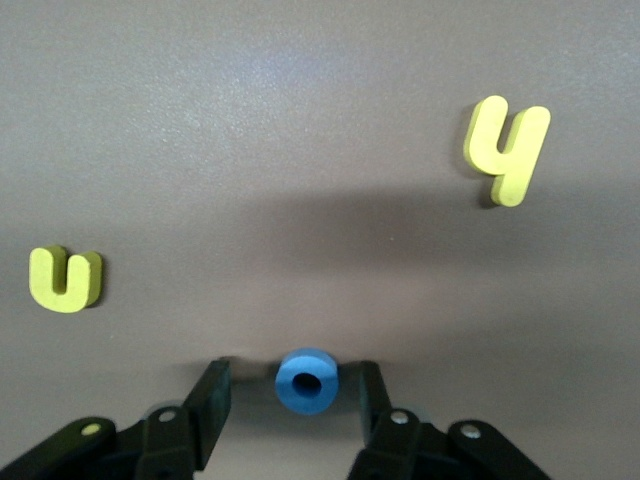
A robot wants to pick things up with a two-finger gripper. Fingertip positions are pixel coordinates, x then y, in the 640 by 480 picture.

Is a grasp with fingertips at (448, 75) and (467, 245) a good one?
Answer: No

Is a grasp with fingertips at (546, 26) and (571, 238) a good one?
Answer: No

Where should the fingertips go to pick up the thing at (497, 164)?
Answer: [[430, 138], [560, 168]]

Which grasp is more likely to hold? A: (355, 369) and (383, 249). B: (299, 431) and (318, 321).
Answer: B

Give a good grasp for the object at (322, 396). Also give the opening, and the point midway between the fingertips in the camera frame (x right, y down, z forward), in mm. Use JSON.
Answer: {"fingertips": [[249, 367], [364, 387]], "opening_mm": 46, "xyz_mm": [-6, 54, 153]}

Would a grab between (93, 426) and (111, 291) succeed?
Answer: No

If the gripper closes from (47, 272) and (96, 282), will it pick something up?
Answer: No

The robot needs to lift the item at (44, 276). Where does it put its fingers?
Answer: [[14, 265], [129, 290]]

